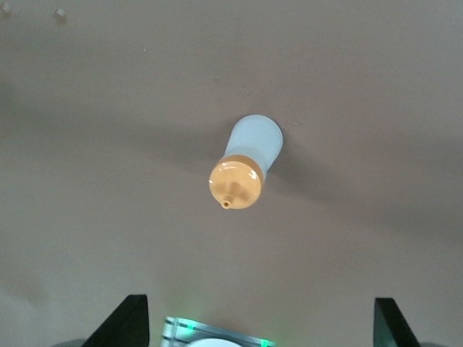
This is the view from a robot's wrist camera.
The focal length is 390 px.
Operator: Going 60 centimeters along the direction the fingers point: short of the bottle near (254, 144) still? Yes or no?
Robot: no
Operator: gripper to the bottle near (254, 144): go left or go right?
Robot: left
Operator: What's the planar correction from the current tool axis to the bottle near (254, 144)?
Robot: 2.6 centimeters to the left; 5.1 centimeters up
